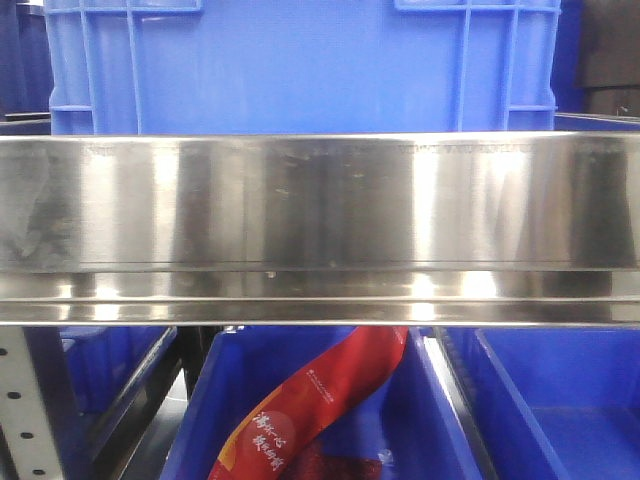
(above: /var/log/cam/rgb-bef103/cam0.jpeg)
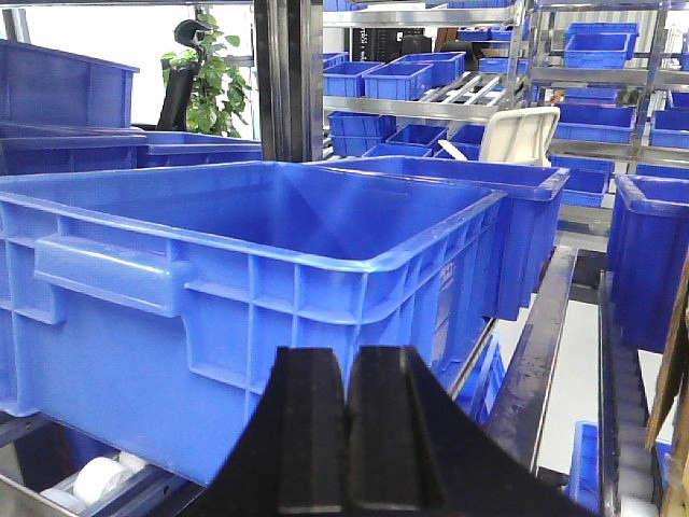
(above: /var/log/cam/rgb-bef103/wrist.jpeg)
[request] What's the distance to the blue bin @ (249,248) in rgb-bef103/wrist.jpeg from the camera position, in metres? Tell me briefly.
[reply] About 0.264 m.
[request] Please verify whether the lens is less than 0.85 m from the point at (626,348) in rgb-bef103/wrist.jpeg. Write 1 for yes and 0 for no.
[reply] 1
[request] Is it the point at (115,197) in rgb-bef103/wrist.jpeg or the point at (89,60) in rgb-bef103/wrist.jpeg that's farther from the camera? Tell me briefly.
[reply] The farther one is the point at (89,60) in rgb-bef103/wrist.jpeg.
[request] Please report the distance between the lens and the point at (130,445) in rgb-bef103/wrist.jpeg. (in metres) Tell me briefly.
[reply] The point at (130,445) in rgb-bef103/wrist.jpeg sits about 0.344 m away.
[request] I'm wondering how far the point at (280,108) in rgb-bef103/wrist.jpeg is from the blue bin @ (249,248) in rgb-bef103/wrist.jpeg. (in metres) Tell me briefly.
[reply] Approximately 0.719 m.
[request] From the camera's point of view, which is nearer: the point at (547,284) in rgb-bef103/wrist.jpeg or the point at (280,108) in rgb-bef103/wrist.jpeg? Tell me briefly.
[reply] The point at (547,284) in rgb-bef103/wrist.jpeg is the nearer one.
